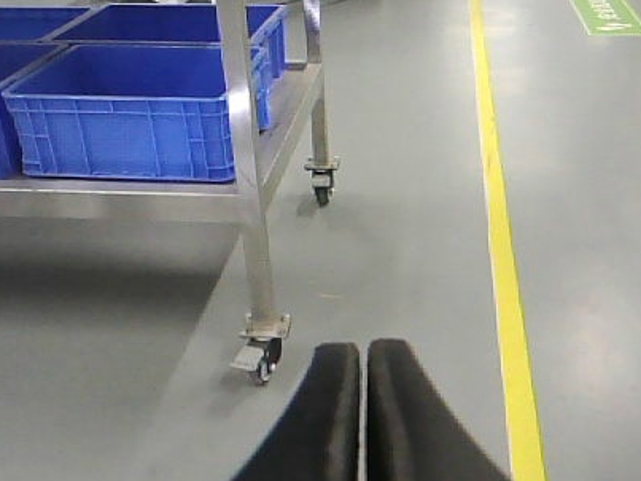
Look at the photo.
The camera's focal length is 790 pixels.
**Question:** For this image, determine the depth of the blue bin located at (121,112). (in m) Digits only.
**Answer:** 1.403

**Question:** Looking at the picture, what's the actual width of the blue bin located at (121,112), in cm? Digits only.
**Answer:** 40.1

